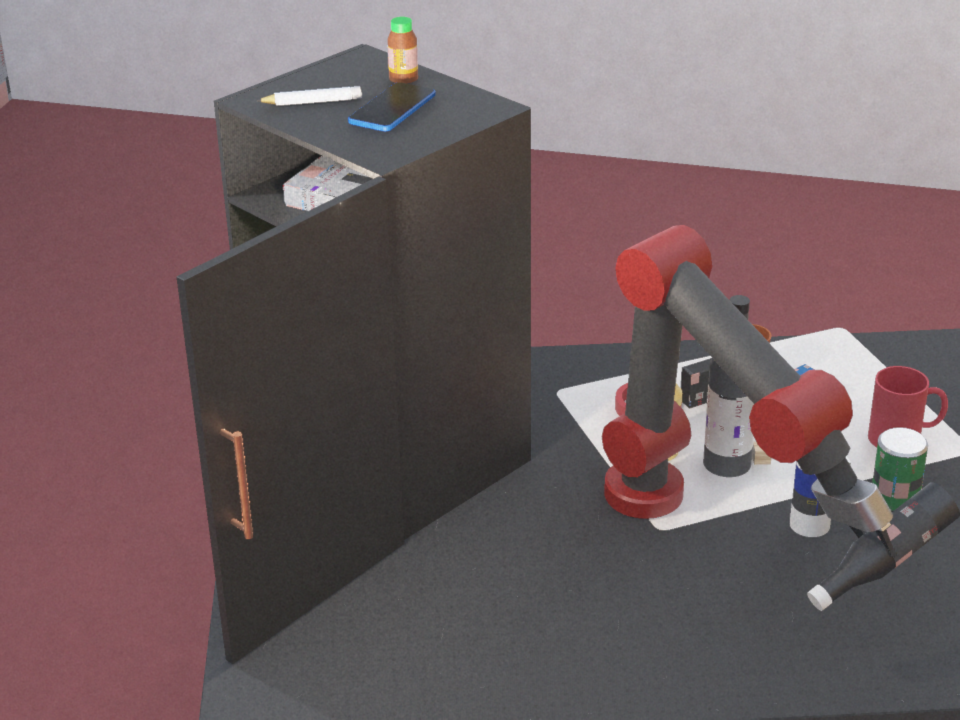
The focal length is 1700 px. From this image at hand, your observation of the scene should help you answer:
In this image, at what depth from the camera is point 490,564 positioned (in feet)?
8.21

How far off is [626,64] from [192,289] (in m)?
3.26

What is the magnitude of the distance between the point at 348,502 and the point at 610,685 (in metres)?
0.45

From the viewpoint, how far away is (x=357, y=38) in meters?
5.26

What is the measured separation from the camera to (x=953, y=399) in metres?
2.85

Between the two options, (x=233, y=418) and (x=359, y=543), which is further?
(x=359, y=543)

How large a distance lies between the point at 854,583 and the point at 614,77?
3.07 meters

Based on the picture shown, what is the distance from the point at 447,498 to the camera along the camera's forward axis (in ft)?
8.51

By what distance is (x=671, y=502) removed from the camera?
8.473 feet

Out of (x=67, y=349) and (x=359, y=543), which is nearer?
(x=359, y=543)

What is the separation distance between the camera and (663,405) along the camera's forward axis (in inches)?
98.52

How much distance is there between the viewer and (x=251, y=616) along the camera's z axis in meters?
2.32

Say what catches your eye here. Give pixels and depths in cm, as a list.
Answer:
- phone (391, 106): 238.5 cm
- marker (313, 96): 241.0 cm

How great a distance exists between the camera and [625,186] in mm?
5087

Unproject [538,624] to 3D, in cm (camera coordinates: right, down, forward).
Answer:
(8.2, 37.2, 239.2)

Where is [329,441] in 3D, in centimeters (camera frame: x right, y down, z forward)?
(-20.5, 11.1, 231.8)

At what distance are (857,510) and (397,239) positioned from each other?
2.310 feet

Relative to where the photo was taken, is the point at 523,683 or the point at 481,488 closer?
the point at 523,683
